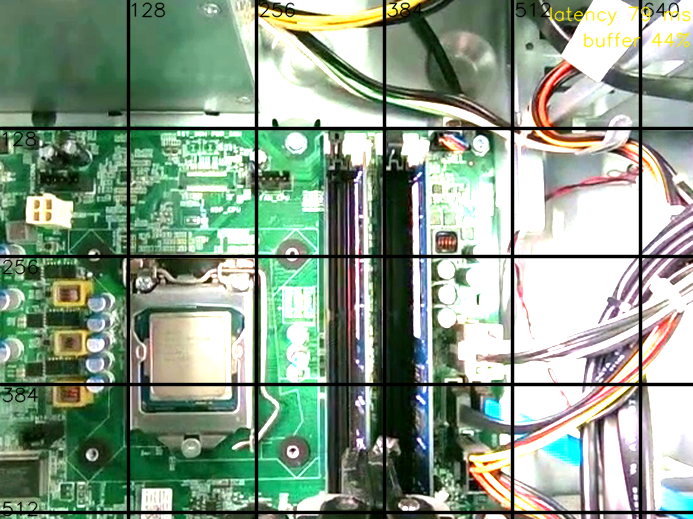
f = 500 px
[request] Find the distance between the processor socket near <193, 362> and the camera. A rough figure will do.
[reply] ~7 inches
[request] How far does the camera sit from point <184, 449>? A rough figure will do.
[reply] ~7 inches
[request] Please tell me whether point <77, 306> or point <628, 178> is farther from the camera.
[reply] point <628, 178>
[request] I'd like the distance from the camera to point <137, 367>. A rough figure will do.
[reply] ~7 inches
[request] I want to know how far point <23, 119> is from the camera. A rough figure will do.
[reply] ~8 inches
